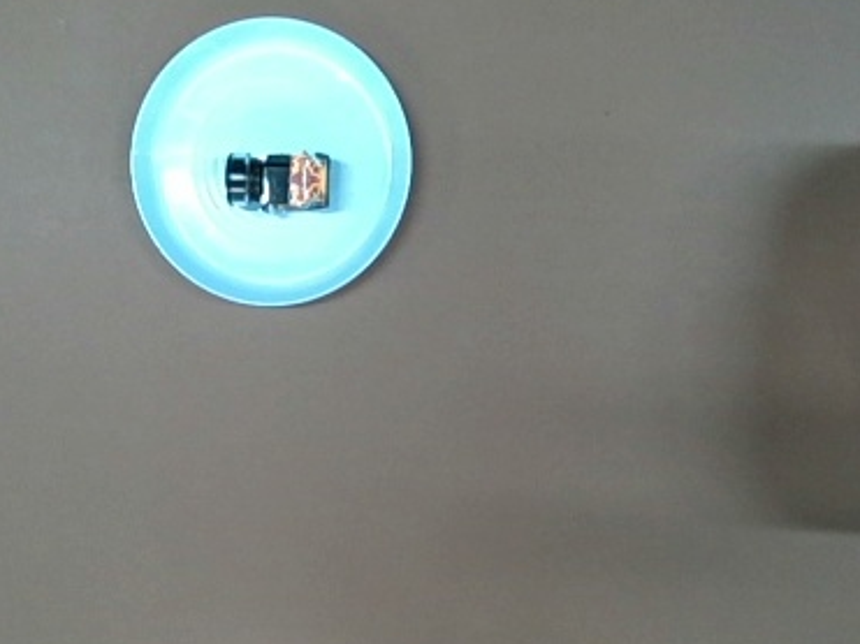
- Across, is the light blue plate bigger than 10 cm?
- yes
